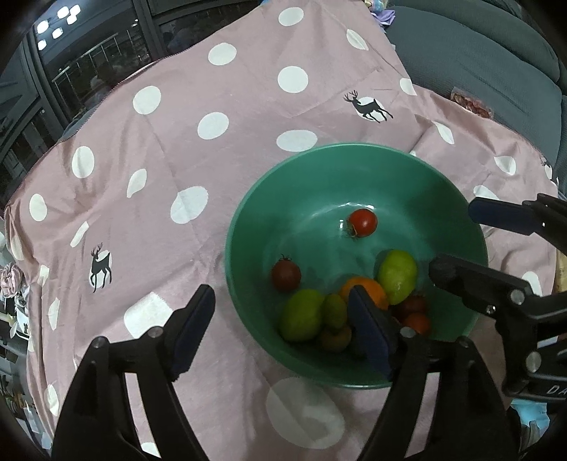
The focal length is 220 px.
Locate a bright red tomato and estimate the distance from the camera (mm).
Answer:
[361, 222], 210 mm

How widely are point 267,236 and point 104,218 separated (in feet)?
1.247

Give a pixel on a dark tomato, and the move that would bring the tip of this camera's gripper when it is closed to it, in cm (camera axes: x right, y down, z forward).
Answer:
[286,275], offset (0.2, 0.4, 6.4)

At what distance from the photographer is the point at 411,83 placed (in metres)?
0.392

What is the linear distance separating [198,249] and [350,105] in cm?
40.5

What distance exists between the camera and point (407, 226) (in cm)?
21.2

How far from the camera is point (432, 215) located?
0.183m

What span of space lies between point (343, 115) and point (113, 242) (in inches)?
19.57

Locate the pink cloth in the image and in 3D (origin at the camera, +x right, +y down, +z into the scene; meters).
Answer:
[177, 159], at (-0.206, -0.139, 0.364)

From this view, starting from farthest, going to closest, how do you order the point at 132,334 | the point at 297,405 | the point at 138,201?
the point at 138,201 → the point at 132,334 → the point at 297,405

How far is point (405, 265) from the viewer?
166 mm

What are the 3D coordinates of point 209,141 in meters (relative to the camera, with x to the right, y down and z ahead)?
(-0.145, -0.174, 0.377)

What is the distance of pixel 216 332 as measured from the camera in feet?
0.599

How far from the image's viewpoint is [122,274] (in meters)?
0.250

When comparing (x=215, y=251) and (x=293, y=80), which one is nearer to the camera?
(x=215, y=251)

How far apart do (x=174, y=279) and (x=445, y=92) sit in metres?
0.673

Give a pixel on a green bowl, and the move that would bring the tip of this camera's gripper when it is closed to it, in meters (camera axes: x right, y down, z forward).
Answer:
(319,177), offset (0.036, -0.091, 0.086)

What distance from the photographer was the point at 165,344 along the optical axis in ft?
0.205

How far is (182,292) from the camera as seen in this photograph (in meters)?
0.199

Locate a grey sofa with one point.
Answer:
[496,53]

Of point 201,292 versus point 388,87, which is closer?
point 201,292

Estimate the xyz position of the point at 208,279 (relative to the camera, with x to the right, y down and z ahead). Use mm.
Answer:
(-74, 47, 200)
